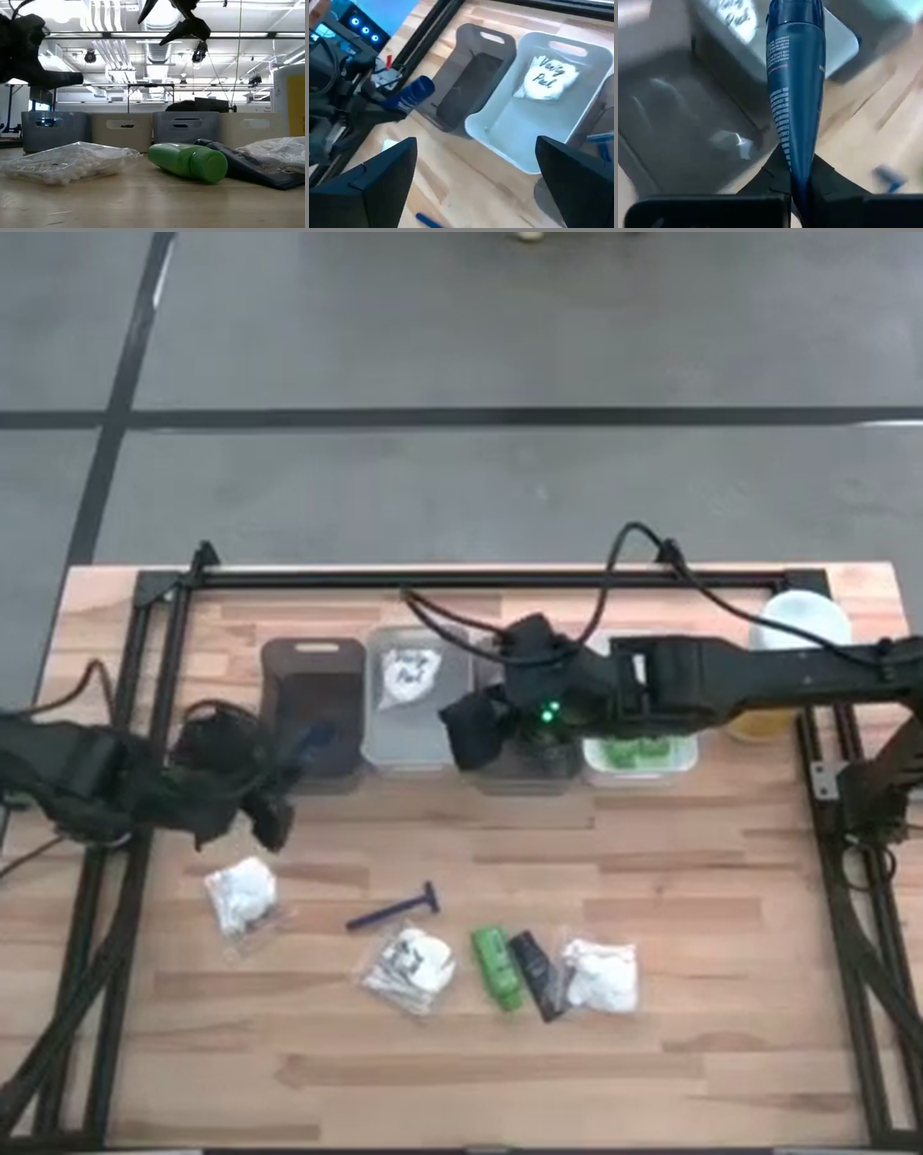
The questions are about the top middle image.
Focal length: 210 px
Forward distance along the approach axis, fingertips to the white bin at pixel column 558, row 120? (Unit: centimetres) Answer in JSON. Answer: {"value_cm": 21.3}
Need to know: does aligning with the white bin at pixel column 558, row 120 require a leftward move of the jaws? Answer in JSON. Answer: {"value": false}
Tell me whether the jaws would still fall short of the packet at pixel column 542, row 78 once pushed 10 centimeters along their axis. Answer in JSON. Answer: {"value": true}
The packet at pixel column 542, row 78: left or right of the hand? Answer in JSON. Answer: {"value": "right"}
